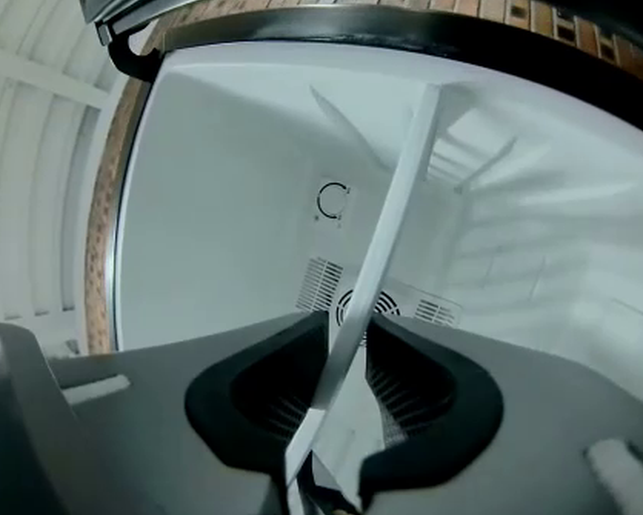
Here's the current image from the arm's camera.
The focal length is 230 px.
How far does the spot at pixel x=419, y=265 lie from the point of view of this shot?
(A) 255 mm
(B) 146 mm
A
What's the depth of the spot at pixel x=446, y=295 in this frame?
(A) 252 mm
(B) 528 mm
A
What depth does the camera see the spot at pixel x=425, y=308 at?
(A) 500 mm
(B) 959 mm
(C) 1840 mm
(D) 261 mm
D
Camera distance of the spot at pixel x=445, y=288?
(A) 251 mm
(B) 118 mm
A
How much distance separates the camera from the spot at pixel x=457, y=294?
(A) 791 mm
(B) 139 mm
(C) 443 mm
(D) 248 mm
D
How far would I have to move to get from the spot at pixel x=380, y=328 to the spot at pixel x=457, y=294 in a straight line?
(A) 19 mm
(B) 92 mm
(C) 202 mm
(D) 42 mm
C
